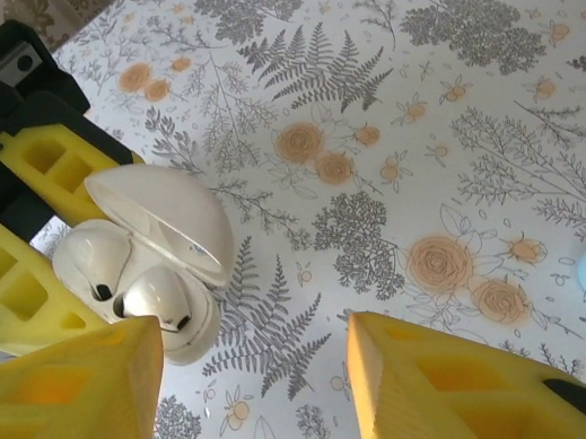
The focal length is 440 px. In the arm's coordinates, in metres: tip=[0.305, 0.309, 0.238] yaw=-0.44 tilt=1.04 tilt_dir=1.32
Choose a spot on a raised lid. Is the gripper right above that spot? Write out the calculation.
Raised lid: pixel (166, 220)
Going straight down, the gripper lands at: (360, 407)
Offset right in the picture ≈ -0.017 m
Offset up in the picture ≈ 0.025 m
Picture right, in the arm's axes = (cos(yaw), sin(yaw)) = (cos(-0.44), sin(-0.44)) = (0.905, -0.426)
Picture up, in the arm's axes = (-sin(yaw), cos(yaw)) = (0.426, 0.905)
Move = offset right · picture right + offset up · picture up = -0.017 · (0.905, -0.426) + 0.025 · (0.426, 0.905) = (-0.005, 0.030) m
New position = tip + move = (0.305, 0.309) + (-0.005, 0.030) = (0.300, 0.339) m
Distance to move = √((-0.005)² + 0.030²) = 0.030 m
Lined up (within 0.02 m)? 0.030 ≥ 0.02, so no
